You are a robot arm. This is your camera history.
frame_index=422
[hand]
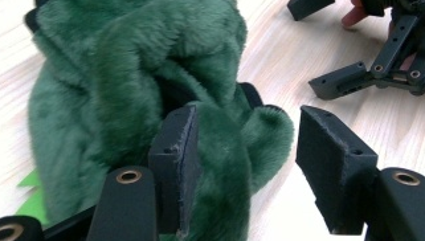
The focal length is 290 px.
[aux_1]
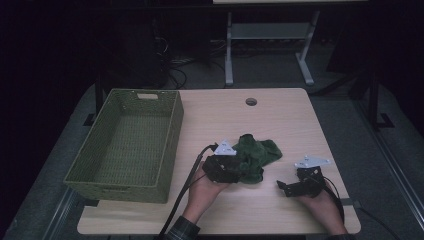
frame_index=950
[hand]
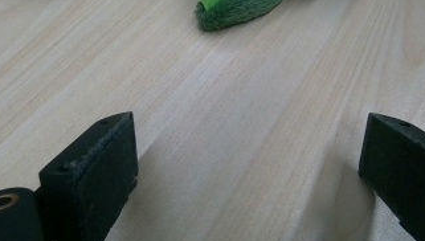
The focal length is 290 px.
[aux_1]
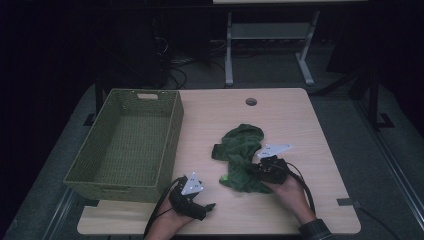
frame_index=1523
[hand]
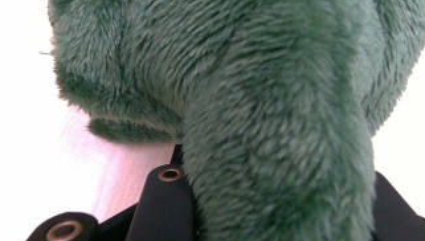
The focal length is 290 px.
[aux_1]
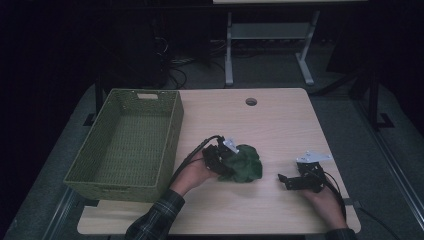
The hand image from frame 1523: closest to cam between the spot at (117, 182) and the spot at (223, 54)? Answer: The spot at (223, 54).
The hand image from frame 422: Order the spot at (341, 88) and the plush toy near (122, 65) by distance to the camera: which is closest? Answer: The plush toy near (122, 65).
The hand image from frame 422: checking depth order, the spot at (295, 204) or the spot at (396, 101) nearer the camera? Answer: The spot at (295, 204).
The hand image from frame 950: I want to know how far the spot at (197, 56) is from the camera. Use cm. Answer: 12.7 centimeters.
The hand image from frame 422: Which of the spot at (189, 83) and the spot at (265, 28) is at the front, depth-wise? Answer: The spot at (189, 83).
